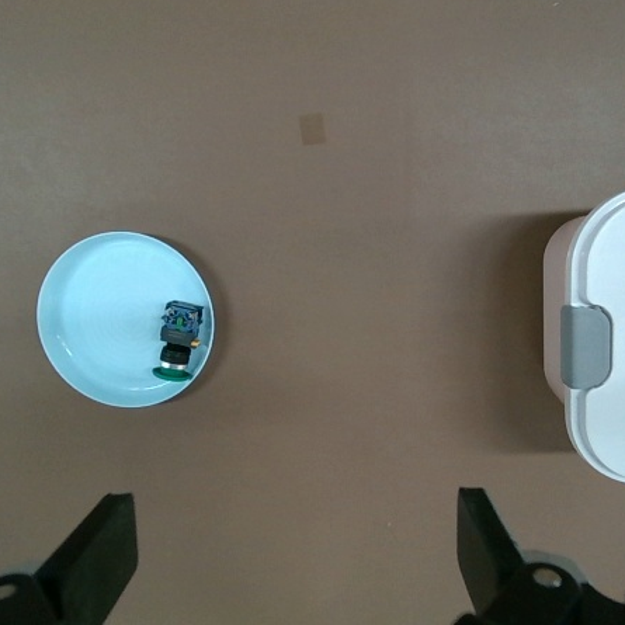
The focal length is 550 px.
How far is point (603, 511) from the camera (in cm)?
59.6
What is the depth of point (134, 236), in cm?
54.9
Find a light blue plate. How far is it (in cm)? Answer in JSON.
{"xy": [107, 291], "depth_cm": 57.5}
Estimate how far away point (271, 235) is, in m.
0.564
